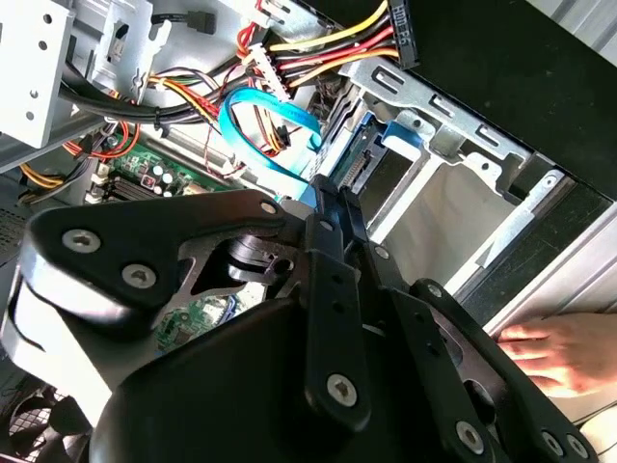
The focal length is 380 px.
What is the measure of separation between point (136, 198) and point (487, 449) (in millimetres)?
328

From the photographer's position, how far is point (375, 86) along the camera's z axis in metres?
0.14

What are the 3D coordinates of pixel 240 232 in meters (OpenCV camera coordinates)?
(-0.018, 0.001, 0.104)

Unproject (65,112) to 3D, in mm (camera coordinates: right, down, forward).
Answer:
(-154, -75, 240)

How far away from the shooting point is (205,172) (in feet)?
1.08

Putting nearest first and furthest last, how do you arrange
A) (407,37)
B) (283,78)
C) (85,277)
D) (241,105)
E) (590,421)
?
(85,277) → (407,37) → (283,78) → (241,105) → (590,421)

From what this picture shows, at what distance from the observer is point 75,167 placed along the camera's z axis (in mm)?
317

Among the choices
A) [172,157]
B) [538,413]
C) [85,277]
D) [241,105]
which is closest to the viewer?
[85,277]

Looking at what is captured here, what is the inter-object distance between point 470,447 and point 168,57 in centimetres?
31.6

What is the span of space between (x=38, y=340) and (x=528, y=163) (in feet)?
0.55

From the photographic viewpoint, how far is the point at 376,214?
183 mm

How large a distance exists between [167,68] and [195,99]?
0.278 ft

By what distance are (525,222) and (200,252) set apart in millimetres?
139

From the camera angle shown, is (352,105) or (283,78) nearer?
(283,78)

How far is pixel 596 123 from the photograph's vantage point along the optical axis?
138 millimetres

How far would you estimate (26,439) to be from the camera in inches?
12.72

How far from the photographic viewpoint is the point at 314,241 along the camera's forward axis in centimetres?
11.3

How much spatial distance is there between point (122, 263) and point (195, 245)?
21 millimetres

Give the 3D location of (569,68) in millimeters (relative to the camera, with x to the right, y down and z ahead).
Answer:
(90, -56, 130)

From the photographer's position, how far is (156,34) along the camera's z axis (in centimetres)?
23.6

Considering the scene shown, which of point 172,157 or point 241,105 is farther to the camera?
point 172,157

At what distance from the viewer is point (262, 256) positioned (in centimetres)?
11.3

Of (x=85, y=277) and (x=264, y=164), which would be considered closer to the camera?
(x=85, y=277)
